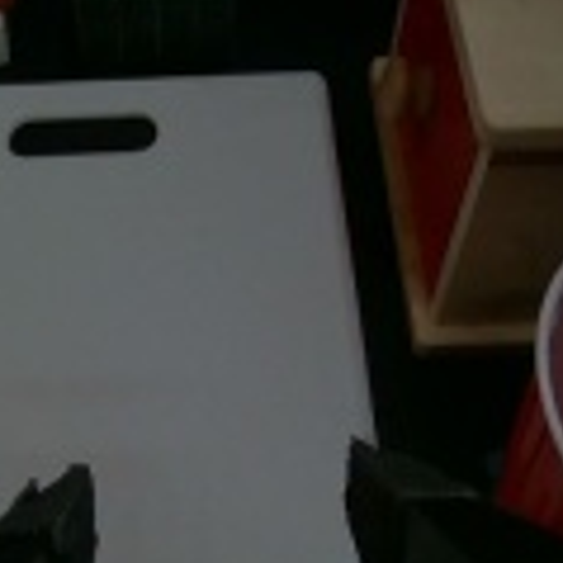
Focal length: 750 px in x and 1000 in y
Q: Compared with the spot at (x=328, y=44), is the spot at (x=224, y=423) farther from the camera?
A: no
Q: From the camera, how far is the spot at (x=357, y=49)? Say it as you would aloud.
A: four hundred sixty-four millimetres
Q: How far from the spot at (x=357, y=49) is the spot at (x=281, y=309)? Say it as you would aloud.
A: one hundred sixty millimetres
Q: Need depth of the spot at (x=73, y=324) from the camera. Say it as you would aloud.
A: three hundred forty millimetres
Q: Which is further off, the spot at (x=281, y=309) or the spot at (x=172, y=480)?
A: the spot at (x=281, y=309)
